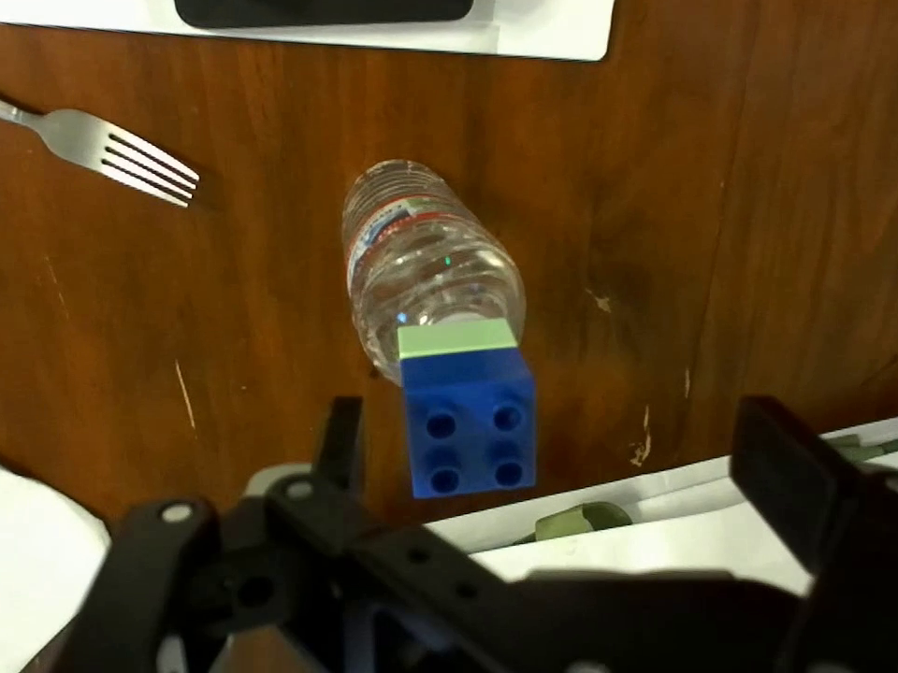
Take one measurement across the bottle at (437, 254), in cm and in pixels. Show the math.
True size ≈ 5.5 cm
Edge pixels: (348, 289), (491, 234)
Size in the image = √((491 - 348)² + (289 - 234)²) = 153 px
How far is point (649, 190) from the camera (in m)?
0.397
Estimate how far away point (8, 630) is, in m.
0.455
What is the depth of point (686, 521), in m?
0.444
